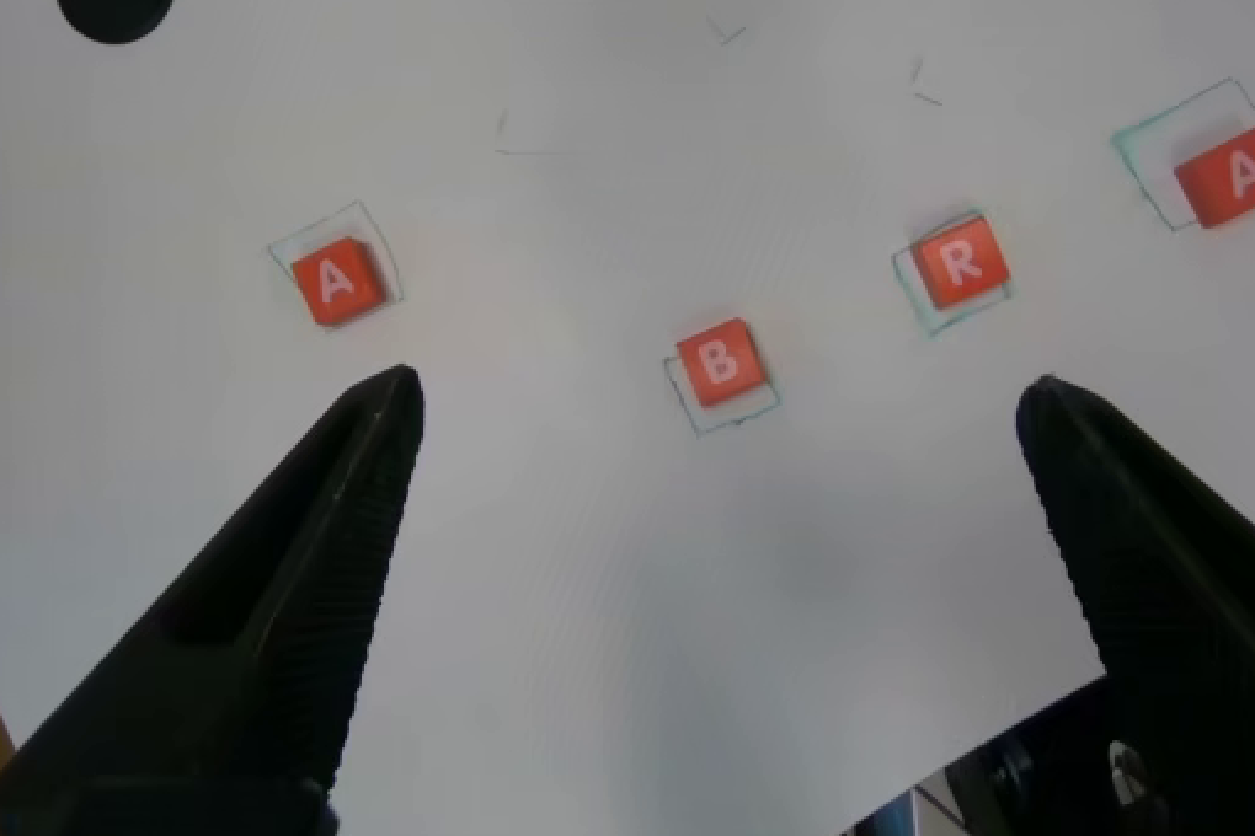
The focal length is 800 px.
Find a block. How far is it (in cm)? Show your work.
Location: (1234, 175)
Endpoints: (1216, 146), (1249, 209)
Span in pixels = √((1249 − 1216)² + (209 − 146)²) = 71 px
True span ≈ 2.9 cm
Distance = focal length × true span / span in pixels = 800 × 2.9 / 71 = 32.7 cm
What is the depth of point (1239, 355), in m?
0.34
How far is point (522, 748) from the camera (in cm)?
35.9
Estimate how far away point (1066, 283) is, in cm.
34.1
